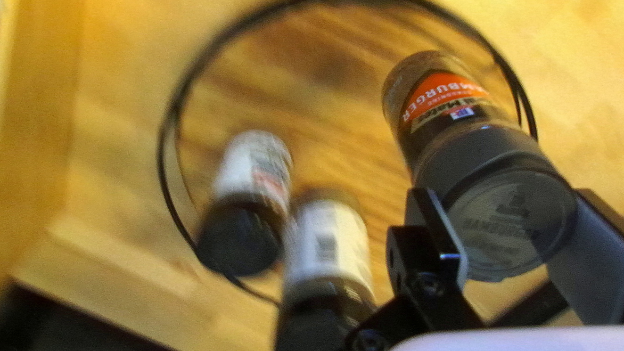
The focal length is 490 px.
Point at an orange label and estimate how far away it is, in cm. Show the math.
Pixel: (447, 93)
Edges: (405, 108), (475, 84)
Span in pixels = sqrt((475 - 405)^2 + (108 - 84)^2) = 74 px
Physical span ≈ 2.9 cm
Distance from the camera = focal length * physical span / span in pixels = 490 * 2.9 / 74 = 19.2 cm
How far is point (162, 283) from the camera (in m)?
0.442
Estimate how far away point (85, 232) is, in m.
0.413
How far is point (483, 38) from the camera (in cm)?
28.6
